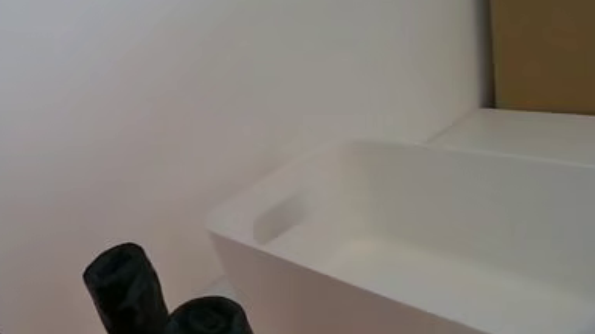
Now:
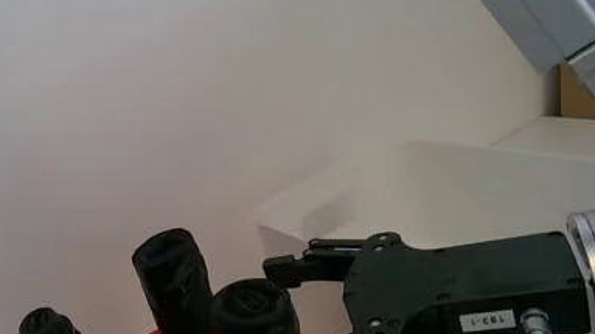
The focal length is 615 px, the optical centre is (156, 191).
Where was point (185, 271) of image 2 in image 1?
[138, 288]
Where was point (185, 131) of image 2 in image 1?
[133, 137]
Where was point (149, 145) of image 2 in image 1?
[97, 153]
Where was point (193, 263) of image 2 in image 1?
[146, 279]
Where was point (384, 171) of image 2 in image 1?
[332, 171]
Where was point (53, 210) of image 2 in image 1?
[0, 225]
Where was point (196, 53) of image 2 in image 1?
[142, 58]
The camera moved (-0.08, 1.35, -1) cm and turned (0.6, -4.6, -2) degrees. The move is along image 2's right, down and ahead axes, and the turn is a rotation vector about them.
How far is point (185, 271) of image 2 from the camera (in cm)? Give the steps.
In image 1: (138, 288)
Lens distortion: small
Without the rotation = (138, 288) rotated by (-0.6, 4.6, 2) degrees = (184, 295)
Parallax in y = 295 - 271 = 24 px
Pixels from centre = 295 - 191 = 104 px
Depth = (focal length × move down - pixels from centre × move ahead) / parallax = (615 × 1.35 - 104 × (-1)) / 24 = (830.25 - (-104)) / 24 = 934.25 / 24 = 38.9 cm
